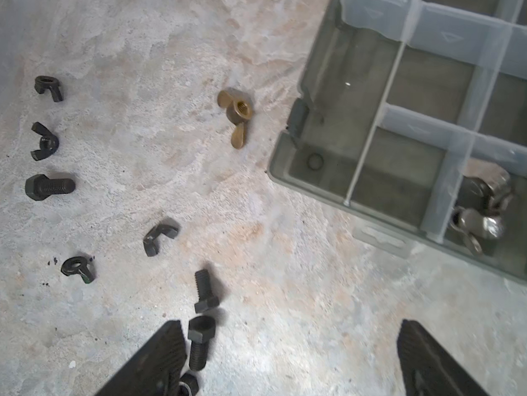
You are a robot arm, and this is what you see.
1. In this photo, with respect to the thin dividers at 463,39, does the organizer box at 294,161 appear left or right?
left
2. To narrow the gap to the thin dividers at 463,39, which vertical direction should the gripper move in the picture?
up
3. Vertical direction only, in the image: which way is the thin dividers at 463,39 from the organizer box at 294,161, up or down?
up
